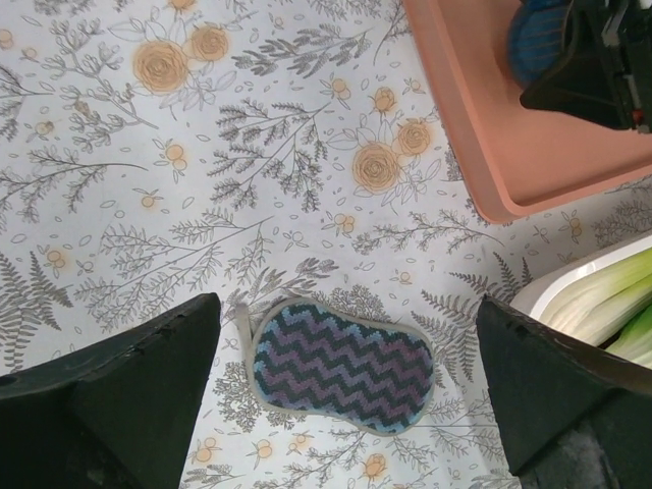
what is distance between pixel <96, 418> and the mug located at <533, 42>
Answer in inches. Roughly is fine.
13 inches

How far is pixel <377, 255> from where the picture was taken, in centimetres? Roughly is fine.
36 centimetres

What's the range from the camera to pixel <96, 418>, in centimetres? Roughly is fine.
8 centimetres

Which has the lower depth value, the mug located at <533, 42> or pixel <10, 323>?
the mug located at <533, 42>

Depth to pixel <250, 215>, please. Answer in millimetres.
349 millimetres

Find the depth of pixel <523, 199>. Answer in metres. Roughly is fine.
0.35 metres

